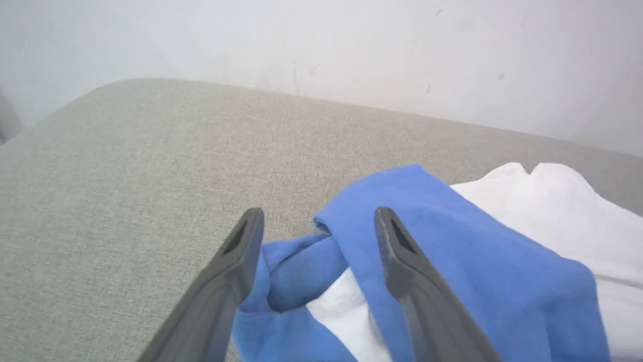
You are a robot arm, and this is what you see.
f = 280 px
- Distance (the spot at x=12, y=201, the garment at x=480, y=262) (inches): 13.8
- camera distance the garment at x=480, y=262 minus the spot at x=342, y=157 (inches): -5.7
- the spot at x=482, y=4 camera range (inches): 17.3
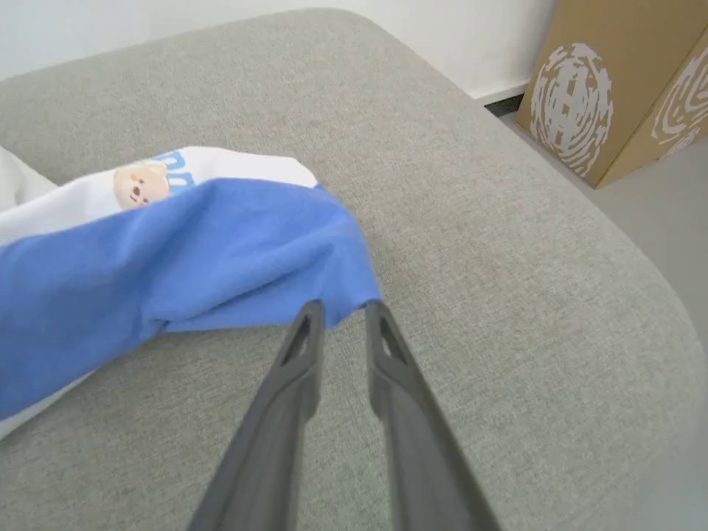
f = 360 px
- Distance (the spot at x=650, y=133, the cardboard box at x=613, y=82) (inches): 4.6
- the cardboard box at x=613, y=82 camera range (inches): 24.0
